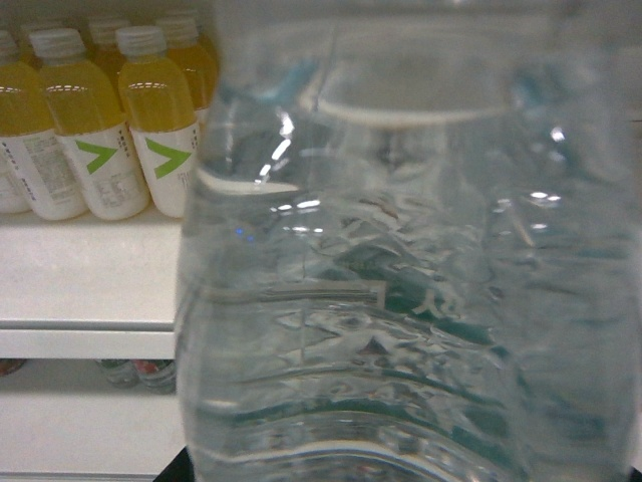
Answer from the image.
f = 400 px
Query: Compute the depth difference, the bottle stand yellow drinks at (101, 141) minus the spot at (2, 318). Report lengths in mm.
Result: ~58 mm
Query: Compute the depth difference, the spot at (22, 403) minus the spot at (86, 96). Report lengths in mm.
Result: ~237 mm
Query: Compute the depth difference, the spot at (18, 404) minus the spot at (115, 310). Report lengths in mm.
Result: ~274 mm
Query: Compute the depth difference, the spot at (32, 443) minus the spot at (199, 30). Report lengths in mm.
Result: ~165 mm
